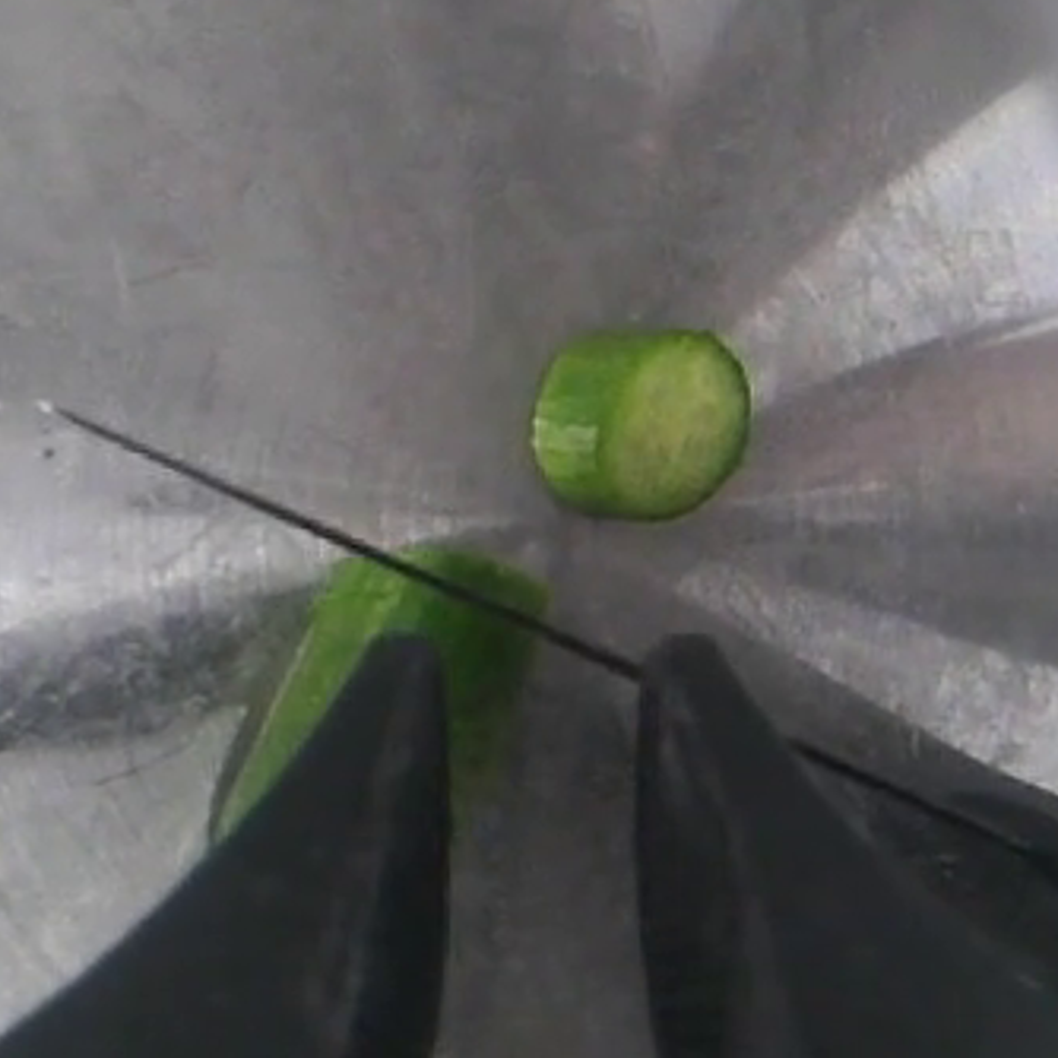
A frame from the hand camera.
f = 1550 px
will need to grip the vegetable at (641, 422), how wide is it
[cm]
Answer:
2.7
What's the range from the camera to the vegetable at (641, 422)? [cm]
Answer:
17.7
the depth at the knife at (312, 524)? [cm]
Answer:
17.1
